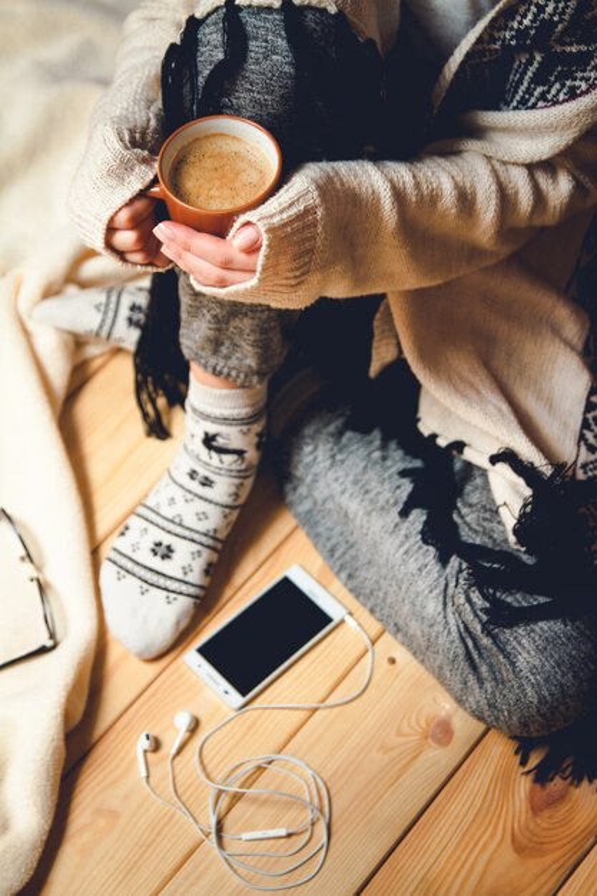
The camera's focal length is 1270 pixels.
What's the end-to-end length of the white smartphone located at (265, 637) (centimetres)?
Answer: 13.1 centimetres
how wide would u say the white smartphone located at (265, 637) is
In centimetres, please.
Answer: 6.3 centimetres
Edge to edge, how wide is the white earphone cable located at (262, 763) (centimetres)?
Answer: 14.4 centimetres
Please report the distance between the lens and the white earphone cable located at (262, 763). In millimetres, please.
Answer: 1060 millimetres
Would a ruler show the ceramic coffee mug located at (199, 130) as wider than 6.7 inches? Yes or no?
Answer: no
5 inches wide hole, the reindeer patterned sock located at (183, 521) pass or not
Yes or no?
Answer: yes
